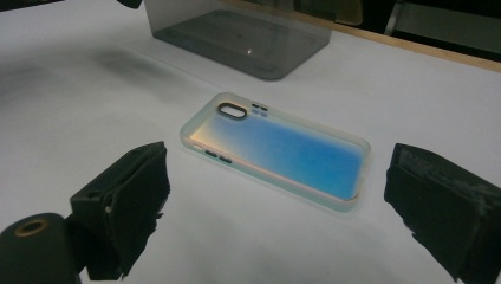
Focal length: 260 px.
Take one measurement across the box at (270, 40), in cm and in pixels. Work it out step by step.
Actual span ≈ 23.3 cm
Endpoints: (163, 40), (329, 40)
Apparent span = 329 - 163 = 166 px
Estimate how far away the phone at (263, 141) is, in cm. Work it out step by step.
Actual span ≈ 15.5 cm
Endpoints: (195, 115), (362, 179)
Apparent span = √((362 - 195)² + (179 - 115)²) = 179 px
Distance from the camera = focal length · actual span / apparent span = 260 · 15.5 / 179 = 22.5 cm
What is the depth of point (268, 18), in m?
0.25
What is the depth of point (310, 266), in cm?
14.7
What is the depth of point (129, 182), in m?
0.07
